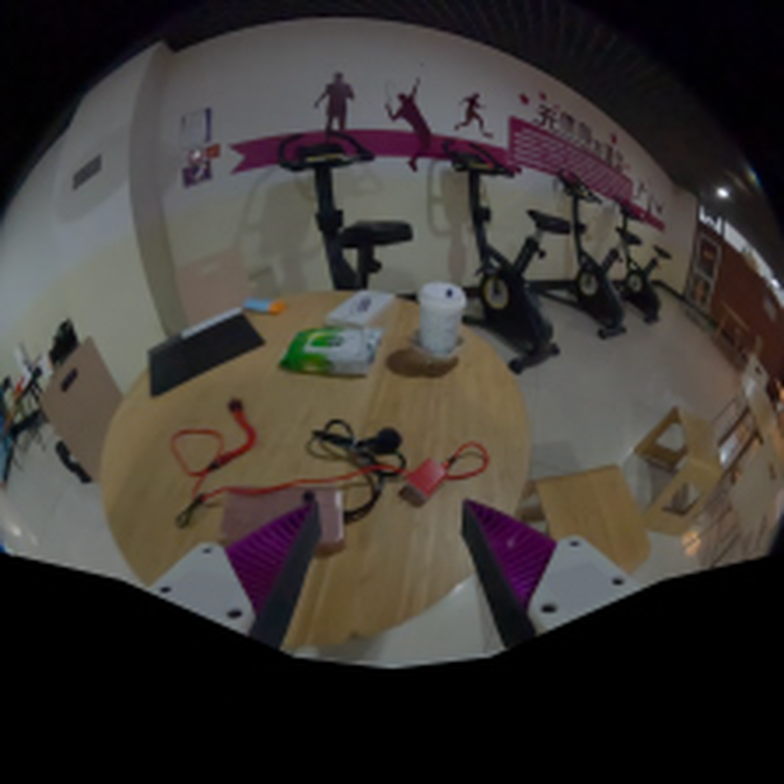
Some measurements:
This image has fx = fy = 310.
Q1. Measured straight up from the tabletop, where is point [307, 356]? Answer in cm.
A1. 3.1

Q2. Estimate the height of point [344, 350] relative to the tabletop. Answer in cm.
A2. 4.0

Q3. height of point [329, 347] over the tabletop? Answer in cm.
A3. 4.1

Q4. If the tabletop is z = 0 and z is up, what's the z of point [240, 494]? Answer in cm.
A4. 3.0

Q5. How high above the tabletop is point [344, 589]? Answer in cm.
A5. 0.0

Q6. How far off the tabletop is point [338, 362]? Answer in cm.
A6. 2.5

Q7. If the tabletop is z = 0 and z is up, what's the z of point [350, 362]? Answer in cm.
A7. 2.6

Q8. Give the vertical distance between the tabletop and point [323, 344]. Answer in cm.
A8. 4.1

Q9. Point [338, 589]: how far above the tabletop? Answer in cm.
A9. 0.0

